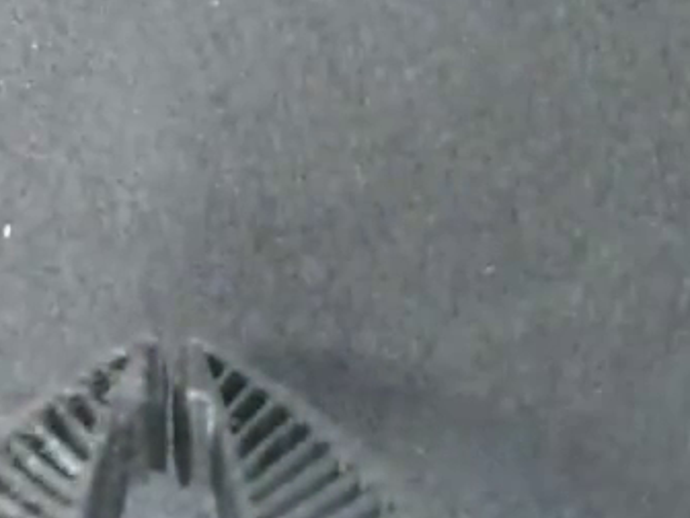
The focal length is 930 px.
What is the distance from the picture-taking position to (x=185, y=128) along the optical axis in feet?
0.44

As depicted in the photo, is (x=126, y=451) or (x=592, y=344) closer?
(x=126, y=451)

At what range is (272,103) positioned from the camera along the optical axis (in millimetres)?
135

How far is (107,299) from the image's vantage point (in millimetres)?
135

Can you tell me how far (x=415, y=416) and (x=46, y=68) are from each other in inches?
2.93

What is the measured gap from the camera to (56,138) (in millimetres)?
134

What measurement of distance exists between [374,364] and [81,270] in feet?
0.15

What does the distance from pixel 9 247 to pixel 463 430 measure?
0.07 m

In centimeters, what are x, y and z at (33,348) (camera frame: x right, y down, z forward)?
(-4.6, 1.3, 13.4)

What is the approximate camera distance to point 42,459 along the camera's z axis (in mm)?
99

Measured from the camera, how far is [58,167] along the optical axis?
0.13 m

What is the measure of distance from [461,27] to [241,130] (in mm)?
35

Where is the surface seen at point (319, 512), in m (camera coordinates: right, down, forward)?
(-0.003, 0.026, 0.096)

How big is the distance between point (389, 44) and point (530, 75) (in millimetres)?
21

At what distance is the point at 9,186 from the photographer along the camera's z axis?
13.4 cm

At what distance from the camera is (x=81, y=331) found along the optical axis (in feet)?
0.44

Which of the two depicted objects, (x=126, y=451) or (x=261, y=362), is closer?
(x=126, y=451)

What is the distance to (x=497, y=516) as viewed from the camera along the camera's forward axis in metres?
0.14

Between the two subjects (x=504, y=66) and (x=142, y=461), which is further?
(x=504, y=66)

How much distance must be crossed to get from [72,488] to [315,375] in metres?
0.05

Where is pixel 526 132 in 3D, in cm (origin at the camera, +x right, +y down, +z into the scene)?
(2.6, -1.8, 13.9)
